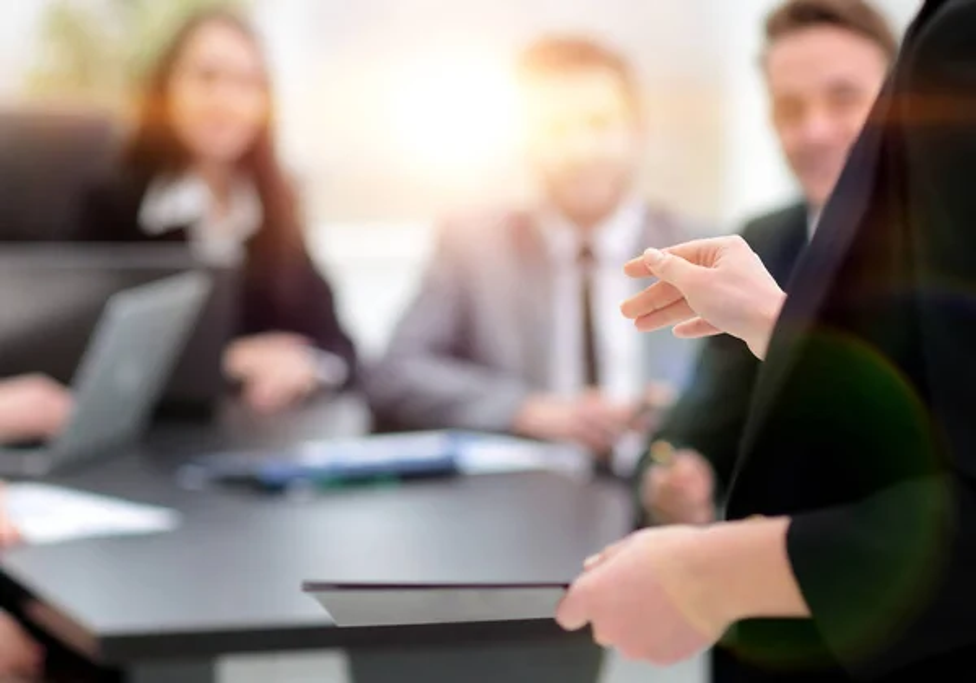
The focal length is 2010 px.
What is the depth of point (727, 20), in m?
4.563
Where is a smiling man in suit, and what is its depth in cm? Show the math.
Position in the image: (544, 278)
Opposite edges: (498, 431), (612, 51)
Size in the image = √((612 - 498)² + (431 - 51)²) = 397 px
Physical size ≈ 58.8 cm
Distance from the camera = focal length × physical size / size in the image = 2010 × 58.8 / 397 = 297.7 cm
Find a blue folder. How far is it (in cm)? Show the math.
Position in the image: (337, 461)
Opposite edges: (181, 474), (470, 438)
Size in the image = √((470 - 181)² + (474 - 438)²) = 291 px
Physical size ≈ 36.1 cm
Distance from the camera = focal length × physical size / size in the image = 2010 × 36.1 / 291 = 249.4 cm
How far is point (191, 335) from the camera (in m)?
2.700
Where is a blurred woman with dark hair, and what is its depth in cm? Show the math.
Position in the image: (226, 208)
Opposite edges: (168, 49), (298, 400)
Size in the image = √((298 - 168)² + (400 - 49)²) = 374 px
Physical size ≈ 63.3 cm
Distance from the camera = focal length × physical size / size in the image = 2010 × 63.3 / 374 = 340.2 cm
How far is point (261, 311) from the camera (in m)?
3.202
